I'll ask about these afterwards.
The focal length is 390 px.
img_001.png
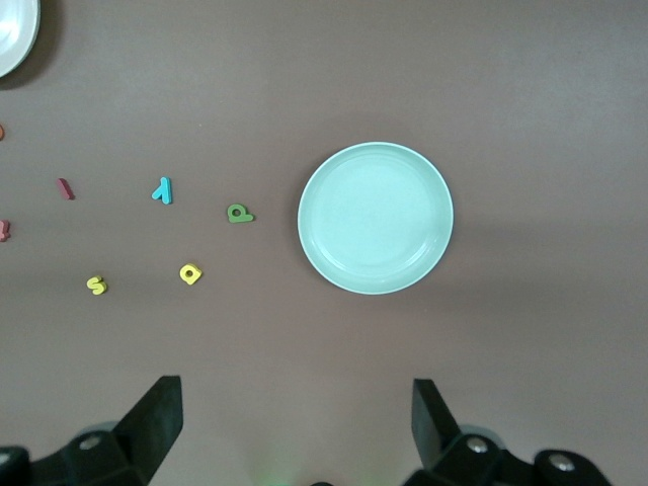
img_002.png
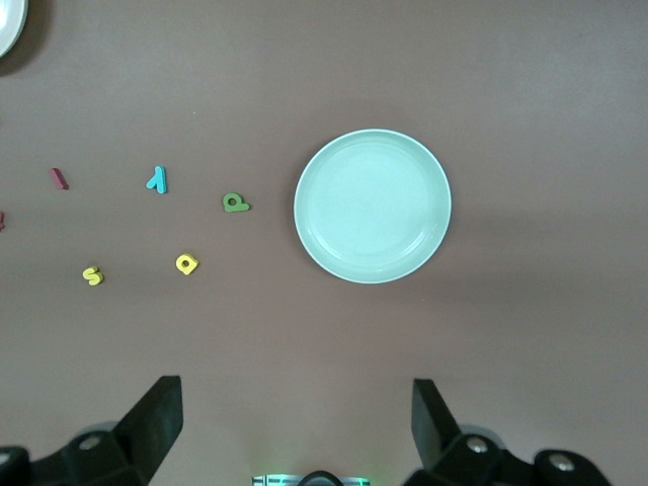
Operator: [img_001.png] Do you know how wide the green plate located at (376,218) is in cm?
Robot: 19.8 cm
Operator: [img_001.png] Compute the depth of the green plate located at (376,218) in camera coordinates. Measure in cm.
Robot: 52.1 cm
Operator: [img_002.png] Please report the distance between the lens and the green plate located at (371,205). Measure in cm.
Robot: 51.5 cm
